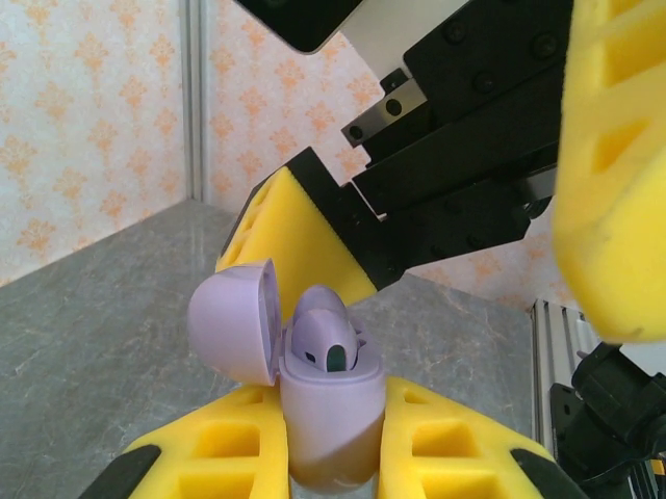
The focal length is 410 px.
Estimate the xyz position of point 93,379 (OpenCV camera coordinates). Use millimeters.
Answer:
(-261, 144, 451)

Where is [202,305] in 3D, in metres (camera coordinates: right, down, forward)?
(-0.022, 0.010, 0.072)

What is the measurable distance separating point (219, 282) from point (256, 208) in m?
0.07

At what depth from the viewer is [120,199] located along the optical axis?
74.1 centimetres

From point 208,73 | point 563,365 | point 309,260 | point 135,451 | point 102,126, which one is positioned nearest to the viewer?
point 135,451

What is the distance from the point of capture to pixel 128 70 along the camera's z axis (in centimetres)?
67.3

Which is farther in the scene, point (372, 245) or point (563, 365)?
point (563, 365)

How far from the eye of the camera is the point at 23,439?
384mm

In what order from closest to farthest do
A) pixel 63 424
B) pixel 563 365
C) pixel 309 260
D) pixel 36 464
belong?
pixel 309 260 < pixel 36 464 < pixel 63 424 < pixel 563 365

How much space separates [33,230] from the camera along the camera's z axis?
23.94 inches

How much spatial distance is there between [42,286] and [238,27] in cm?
53.6

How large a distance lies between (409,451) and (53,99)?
0.70 metres

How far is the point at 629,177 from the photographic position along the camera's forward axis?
0.04m

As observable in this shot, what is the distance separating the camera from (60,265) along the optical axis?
0.62 metres

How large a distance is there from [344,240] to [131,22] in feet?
2.29

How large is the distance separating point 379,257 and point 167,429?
0.11 m

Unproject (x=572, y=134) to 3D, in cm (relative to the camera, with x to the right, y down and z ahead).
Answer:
(3.0, -1.4, 5.0)

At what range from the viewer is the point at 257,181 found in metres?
0.85

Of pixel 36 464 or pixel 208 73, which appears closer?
pixel 36 464

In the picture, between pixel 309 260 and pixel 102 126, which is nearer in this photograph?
pixel 309 260

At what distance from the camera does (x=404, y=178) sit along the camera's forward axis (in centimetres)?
14.5

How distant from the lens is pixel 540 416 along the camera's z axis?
497 millimetres

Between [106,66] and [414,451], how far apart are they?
746 mm
